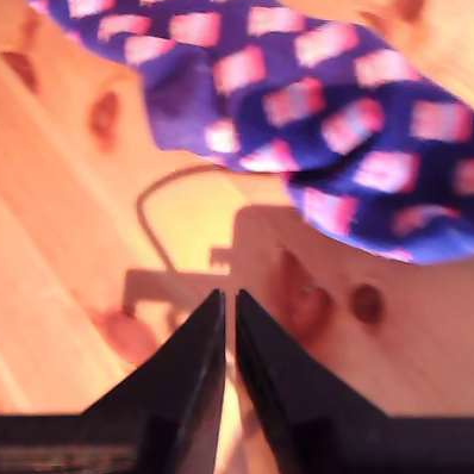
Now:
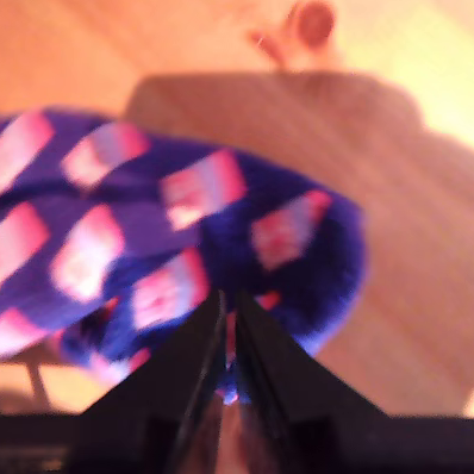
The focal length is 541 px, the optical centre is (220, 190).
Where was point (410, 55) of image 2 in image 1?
out of view
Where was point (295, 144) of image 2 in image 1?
hidden
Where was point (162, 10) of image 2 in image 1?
out of view
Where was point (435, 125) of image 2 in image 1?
out of view
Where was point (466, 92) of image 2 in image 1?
out of view
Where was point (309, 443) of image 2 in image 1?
on the gripper
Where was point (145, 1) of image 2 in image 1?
out of view
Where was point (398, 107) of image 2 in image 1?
out of view
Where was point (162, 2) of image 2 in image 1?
out of view
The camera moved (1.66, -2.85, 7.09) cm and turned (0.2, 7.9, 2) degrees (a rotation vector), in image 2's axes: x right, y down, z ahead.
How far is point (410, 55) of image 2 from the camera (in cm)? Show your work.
Match in image 1: out of view, so can't triangulate
Depth by eye ≈ 17.0 cm
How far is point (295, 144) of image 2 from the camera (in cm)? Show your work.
Match in image 1: hidden, so can't triangulate
Depth by eye ≈ 17.1 cm
